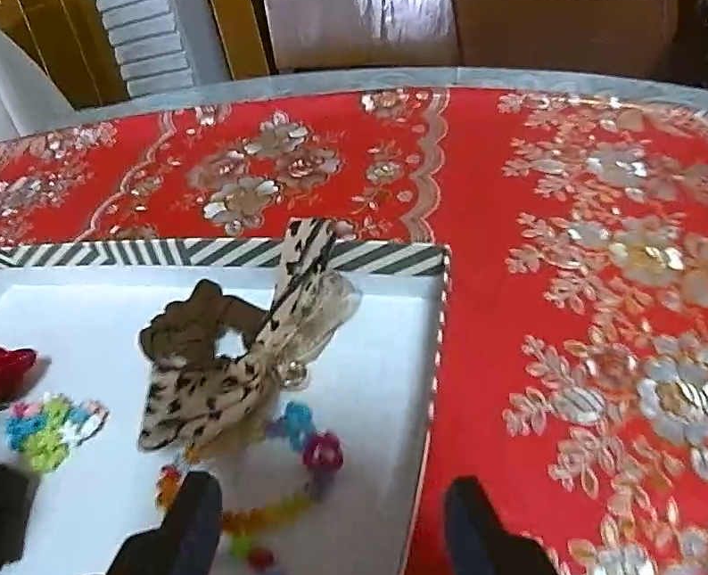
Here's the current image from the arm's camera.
Q1. am i right that the spot at (586, 224) is further from camera than the spot at (97, 180)
A1. no

Q2. Give the depth of the spot at (47, 157) relative to the camera. Measure in centimetres.
A2. Maybe 54.2 cm.

Q3. which one closer to camera, the spot at (109, 196) or the spot at (391, 77)?
A3. That would be the spot at (109, 196).

Q4. how far away is the spot at (198, 17) from the camera in this shot
Measure in centimetres.
A4. It's 109.3 cm away.

